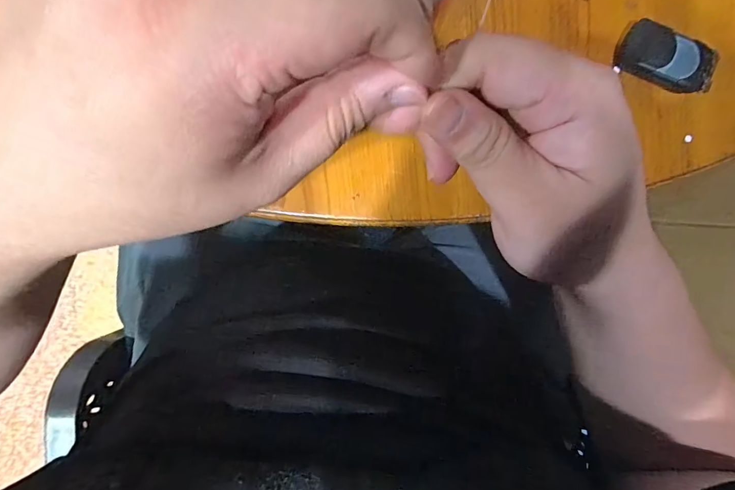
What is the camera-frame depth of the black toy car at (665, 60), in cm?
28.6
